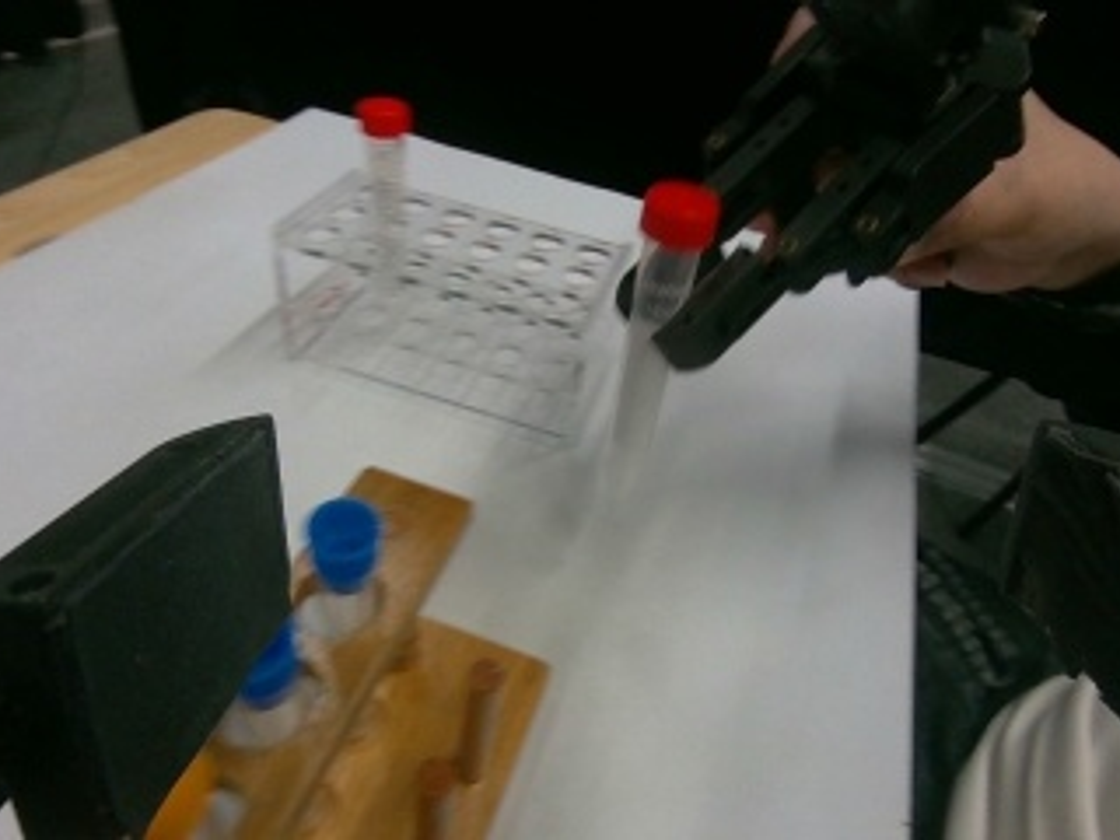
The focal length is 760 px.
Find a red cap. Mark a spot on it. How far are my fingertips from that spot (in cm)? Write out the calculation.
Where the fingertips would meet: at (638, 471), depth ≈ 11.4 cm
Red cap: at (680, 211), depth ≈ 20.4 cm
Ahead = object depth − fingertip depth = 20.4 − 11.4 = 9.0 cm
Right of the fingertips ≈ 1.9 cm
Down from the fingertips ≈ -6.4 cm
Total distance = √(ahead² + right² + down²) = √(9.0² + 1.9² + (-6.4)²) = 11.2 cm
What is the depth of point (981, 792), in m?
0.310
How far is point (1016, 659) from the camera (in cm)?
38.3
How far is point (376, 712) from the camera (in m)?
0.244
